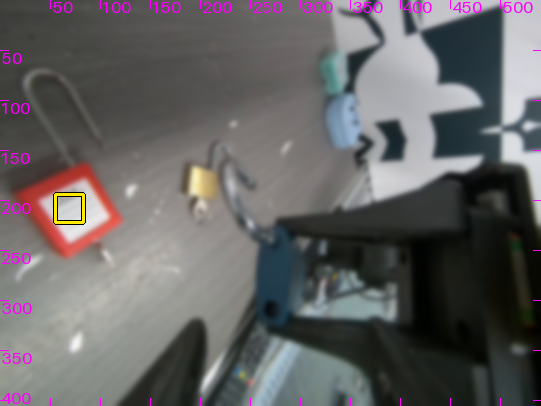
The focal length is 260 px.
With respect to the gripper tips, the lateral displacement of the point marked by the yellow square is 5 inches left.
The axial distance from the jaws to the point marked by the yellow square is 3 inches.
